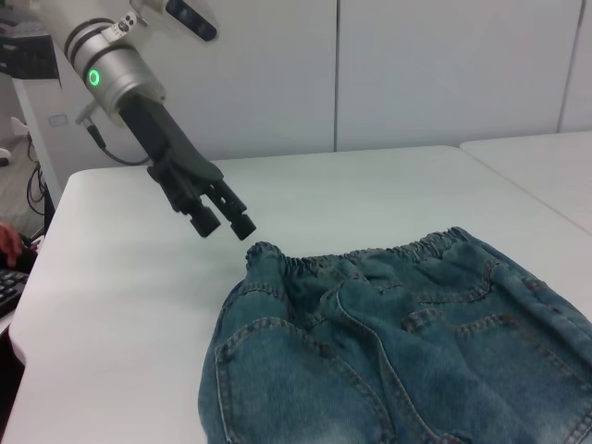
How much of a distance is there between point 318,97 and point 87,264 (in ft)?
1.318

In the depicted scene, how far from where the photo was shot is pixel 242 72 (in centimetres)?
76.0

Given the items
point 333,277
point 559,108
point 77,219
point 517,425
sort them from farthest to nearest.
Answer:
point 559,108 → point 77,219 → point 333,277 → point 517,425

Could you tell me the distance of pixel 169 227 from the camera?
2.032 ft

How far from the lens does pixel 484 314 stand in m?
0.454

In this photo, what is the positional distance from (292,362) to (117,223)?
1.096 feet

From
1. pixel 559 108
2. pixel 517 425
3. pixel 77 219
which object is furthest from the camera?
pixel 559 108

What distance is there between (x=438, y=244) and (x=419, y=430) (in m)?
0.234

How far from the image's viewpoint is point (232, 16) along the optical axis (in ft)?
2.369

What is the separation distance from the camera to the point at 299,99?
79.0 centimetres

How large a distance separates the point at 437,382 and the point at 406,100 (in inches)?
21.15

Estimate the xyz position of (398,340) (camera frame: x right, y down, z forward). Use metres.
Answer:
(0.067, 0.082, 0.392)

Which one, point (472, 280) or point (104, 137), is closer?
point (472, 280)

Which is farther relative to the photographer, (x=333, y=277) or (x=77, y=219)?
(x=77, y=219)

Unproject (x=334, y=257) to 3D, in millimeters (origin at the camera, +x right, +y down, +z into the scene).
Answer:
(30, 32, 514)

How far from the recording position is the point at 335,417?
34.9cm

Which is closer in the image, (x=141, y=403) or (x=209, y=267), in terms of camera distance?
(x=141, y=403)

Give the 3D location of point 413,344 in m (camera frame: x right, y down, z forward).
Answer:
(0.076, 0.084, 0.387)

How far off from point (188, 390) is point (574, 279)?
0.351m

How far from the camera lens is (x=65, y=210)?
665mm

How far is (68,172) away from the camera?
81.9cm

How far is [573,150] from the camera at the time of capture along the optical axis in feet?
2.705

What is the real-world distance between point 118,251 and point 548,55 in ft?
2.151
